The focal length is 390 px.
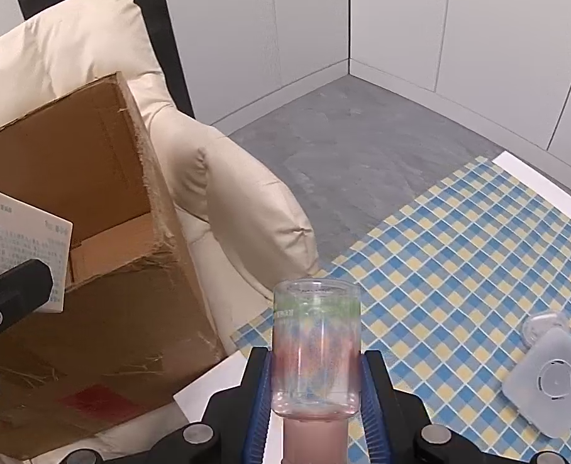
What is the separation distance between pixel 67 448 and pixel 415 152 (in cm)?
119.5

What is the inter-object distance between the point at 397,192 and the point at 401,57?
0.599 m

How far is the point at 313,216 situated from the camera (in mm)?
1054

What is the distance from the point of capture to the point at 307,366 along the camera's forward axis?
0.106m

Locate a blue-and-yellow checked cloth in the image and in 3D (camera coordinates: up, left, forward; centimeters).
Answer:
(497, 255), at (-2.3, -23.1, 37.8)

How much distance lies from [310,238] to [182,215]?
0.212 m

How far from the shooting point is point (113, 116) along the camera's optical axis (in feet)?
1.290

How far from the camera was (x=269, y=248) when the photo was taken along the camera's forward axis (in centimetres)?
38.3

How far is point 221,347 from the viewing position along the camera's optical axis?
32.7 centimetres

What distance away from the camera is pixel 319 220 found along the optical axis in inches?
40.96

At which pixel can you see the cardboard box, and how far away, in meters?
[88,318], 0.212 meters

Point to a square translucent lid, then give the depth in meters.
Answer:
(554,381), 0.246 meters

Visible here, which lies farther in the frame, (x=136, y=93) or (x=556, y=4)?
(x=556, y=4)

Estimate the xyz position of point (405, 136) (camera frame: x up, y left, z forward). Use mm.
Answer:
(328, -401, 1246)

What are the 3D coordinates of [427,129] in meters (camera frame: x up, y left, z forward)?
(0.370, -0.495, 1.271)

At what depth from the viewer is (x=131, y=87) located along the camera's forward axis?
0.512m

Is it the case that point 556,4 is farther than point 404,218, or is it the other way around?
point 556,4

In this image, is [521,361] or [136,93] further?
[136,93]

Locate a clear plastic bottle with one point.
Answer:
[316,356]

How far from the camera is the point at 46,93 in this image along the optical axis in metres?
0.490

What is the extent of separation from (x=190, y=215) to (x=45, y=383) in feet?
1.010

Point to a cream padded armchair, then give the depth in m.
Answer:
(233, 192), 0.397 m
